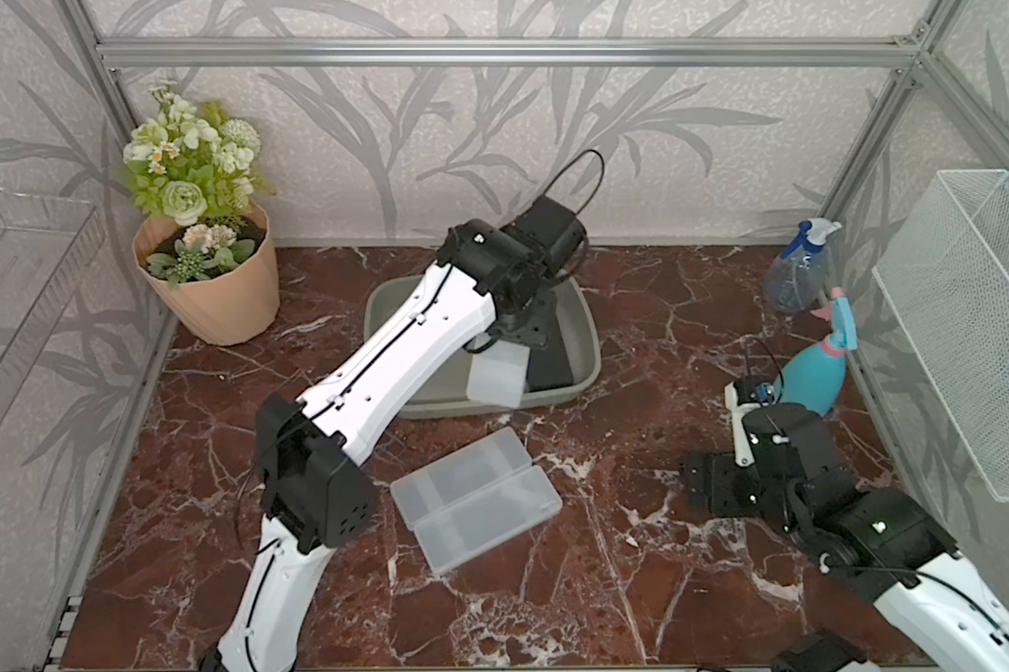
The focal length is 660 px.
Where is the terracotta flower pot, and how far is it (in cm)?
(239, 300), 95.9 cm
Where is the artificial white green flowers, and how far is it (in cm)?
(191, 172), 92.4 cm
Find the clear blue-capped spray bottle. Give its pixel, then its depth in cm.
(792, 283), 116.4 cm
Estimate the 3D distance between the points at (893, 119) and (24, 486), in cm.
134.6
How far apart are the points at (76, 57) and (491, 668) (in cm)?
99.0
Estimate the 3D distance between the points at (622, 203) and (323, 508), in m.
0.872
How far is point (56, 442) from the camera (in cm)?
90.9
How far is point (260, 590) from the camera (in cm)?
59.9
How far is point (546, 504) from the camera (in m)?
0.895
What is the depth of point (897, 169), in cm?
105.6
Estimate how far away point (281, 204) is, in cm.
121.6
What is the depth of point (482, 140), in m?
1.114
